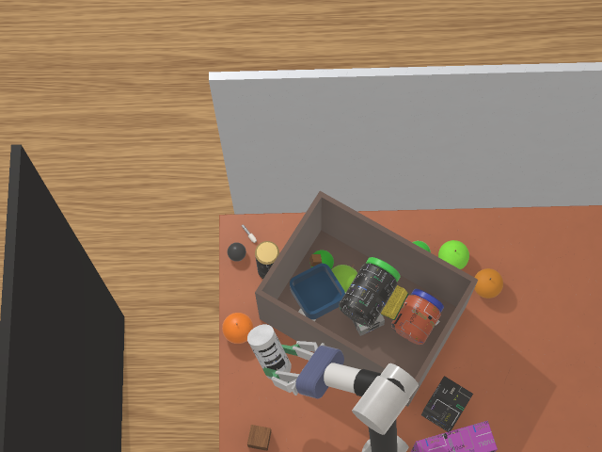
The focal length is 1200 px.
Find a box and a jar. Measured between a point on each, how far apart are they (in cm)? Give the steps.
Box: at (447, 404), depth ~ 251.5 cm
Jar: at (418, 316), depth ~ 257.2 cm
Difference in the image plane ~ 18.8 cm
Depth difference = 257.2 - 251.5 = 5.7 cm
Distance = sqrt(difference in the image plane**2 + depth difference**2) = sqrt(18.8**2 + 5.7**2) = 19.6 cm
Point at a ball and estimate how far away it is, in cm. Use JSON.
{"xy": [236, 251], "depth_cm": 267.4}
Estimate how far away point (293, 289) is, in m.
2.590
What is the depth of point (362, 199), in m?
3.418
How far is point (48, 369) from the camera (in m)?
2.560
